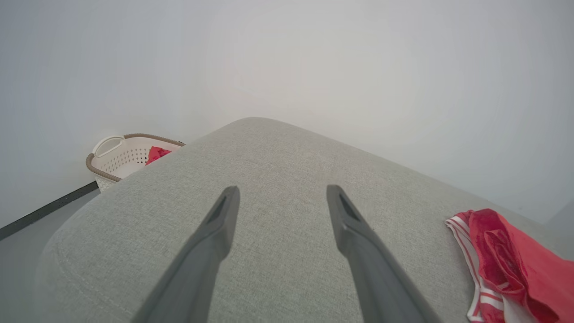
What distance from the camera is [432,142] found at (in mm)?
675

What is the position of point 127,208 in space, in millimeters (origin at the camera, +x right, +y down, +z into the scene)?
(-189, 44, 251)

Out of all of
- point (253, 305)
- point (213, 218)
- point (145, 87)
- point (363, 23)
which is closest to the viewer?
point (213, 218)

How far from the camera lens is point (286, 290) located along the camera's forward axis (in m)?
0.215

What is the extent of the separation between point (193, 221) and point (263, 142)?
0.230 m

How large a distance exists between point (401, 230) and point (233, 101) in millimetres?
717

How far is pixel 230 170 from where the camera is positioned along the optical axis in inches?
13.35

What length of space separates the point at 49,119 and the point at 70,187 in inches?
8.68

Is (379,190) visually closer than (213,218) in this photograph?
No

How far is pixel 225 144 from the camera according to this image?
1.359 feet

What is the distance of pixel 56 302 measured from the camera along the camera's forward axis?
17.8cm

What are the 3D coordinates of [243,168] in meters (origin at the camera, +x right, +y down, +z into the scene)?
(-0.072, -0.004, 0.349)

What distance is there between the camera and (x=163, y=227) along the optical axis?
239 mm

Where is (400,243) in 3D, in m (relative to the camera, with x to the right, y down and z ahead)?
(0.146, 0.095, 0.286)

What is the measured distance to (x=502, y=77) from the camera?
0.552 meters

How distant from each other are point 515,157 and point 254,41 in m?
0.864

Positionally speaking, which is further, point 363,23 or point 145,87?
point 145,87

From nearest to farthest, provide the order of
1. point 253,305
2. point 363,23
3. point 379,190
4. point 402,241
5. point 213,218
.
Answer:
point 213,218, point 253,305, point 402,241, point 379,190, point 363,23

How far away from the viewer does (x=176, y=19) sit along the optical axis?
0.709 meters

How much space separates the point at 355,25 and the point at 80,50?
708 millimetres

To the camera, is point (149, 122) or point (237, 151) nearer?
point (237, 151)

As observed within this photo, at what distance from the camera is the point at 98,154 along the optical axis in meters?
0.633
